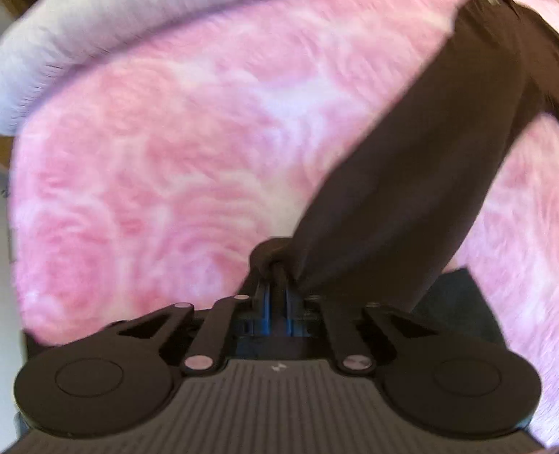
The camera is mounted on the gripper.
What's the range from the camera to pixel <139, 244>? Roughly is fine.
8 in or so.
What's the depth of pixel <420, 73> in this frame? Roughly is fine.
9 in from the camera.
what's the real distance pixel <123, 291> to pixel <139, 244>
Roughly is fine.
Roughly 2 in.
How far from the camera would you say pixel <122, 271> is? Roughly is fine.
It's about 8 in away.
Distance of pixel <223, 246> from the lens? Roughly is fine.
About 8 in.
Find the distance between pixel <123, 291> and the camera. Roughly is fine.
Its depth is about 8 in.
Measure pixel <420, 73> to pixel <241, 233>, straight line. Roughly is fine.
That's roughly 10 in.
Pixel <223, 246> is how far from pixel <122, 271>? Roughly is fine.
Estimated: 4 in.
